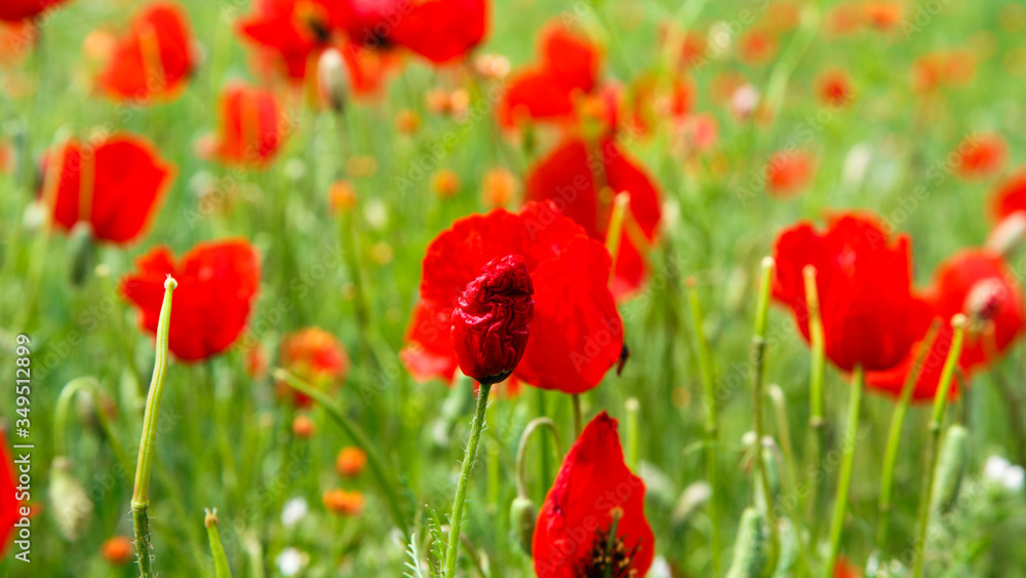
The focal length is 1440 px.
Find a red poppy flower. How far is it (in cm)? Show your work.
Pixel: (558, 297)
Endpoints: (423, 276), (622, 323)
Apparent span = √((622 − 423)² + (323 − 276)²) = 204 px
Real span ≈ 6.0 cm
Distance = focal length × real span / apparent span = 1440 × 6.0 / 204 = 42.4 cm
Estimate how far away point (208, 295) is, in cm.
54.5
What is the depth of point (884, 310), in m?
0.495
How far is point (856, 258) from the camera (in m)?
0.504
